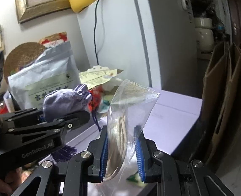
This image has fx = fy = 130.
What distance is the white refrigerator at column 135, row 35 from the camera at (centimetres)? 42 centimetres
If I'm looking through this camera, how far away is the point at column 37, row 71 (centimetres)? 27 centimetres
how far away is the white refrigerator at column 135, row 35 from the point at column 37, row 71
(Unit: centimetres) 34 centimetres
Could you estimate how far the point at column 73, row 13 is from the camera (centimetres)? 66 centimetres
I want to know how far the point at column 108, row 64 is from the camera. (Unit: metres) 0.63 metres
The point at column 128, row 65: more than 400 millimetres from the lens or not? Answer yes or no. Yes
